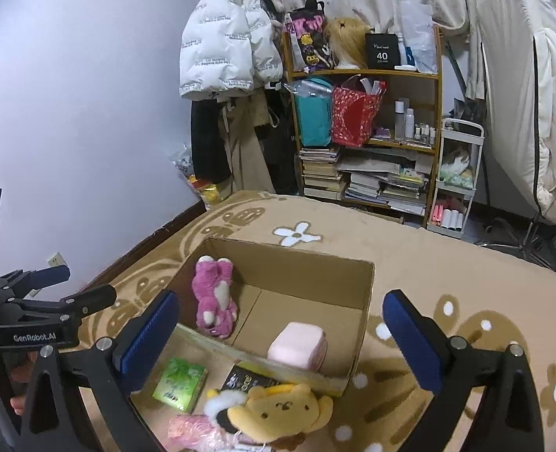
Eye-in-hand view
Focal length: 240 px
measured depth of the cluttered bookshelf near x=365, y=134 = 36.7 inches
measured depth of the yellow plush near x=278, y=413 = 7.6 inches
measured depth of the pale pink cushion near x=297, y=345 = 9.9 inches
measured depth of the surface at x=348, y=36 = 30.1 inches
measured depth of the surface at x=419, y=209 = 40.3 inches
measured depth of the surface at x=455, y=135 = 28.5 inches
